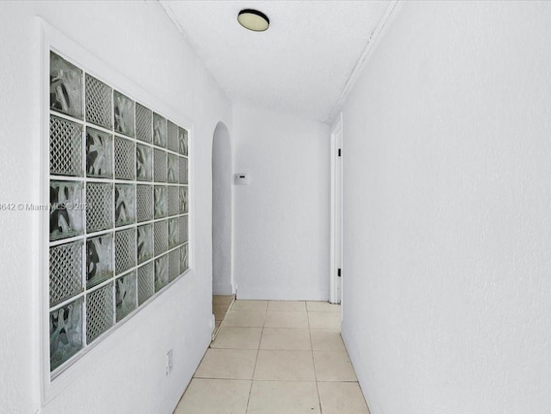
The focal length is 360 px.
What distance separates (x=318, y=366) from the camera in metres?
2.71

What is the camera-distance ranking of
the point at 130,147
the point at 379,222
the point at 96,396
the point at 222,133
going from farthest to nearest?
the point at 222,133
the point at 379,222
the point at 130,147
the point at 96,396

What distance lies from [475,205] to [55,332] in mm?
1280

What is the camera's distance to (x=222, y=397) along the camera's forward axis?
7.55 feet

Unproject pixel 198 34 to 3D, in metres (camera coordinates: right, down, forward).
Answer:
(-0.48, -1.06, 2.21)

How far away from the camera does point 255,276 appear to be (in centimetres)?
435

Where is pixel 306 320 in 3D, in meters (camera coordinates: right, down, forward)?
(0.32, 1.17, 3.69)

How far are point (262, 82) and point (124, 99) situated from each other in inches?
72.0

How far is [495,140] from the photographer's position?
879 mm

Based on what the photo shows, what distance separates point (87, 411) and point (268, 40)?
2087 mm

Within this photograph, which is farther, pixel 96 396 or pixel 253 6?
pixel 253 6

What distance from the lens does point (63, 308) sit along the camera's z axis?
3.74ft

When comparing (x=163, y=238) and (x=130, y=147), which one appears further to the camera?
(x=163, y=238)

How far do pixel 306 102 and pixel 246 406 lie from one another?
8.72 ft

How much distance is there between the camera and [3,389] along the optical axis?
34.9 inches

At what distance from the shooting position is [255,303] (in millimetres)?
4191

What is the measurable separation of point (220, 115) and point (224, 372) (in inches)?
88.8

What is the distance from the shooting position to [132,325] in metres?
1.56

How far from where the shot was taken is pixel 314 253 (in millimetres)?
4315

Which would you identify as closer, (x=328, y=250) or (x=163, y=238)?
(x=163, y=238)

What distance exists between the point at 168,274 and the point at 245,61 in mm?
1638

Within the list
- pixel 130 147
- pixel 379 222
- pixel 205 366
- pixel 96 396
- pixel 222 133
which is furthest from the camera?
pixel 222 133

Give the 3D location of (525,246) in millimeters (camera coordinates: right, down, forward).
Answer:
(546, 87, 776)
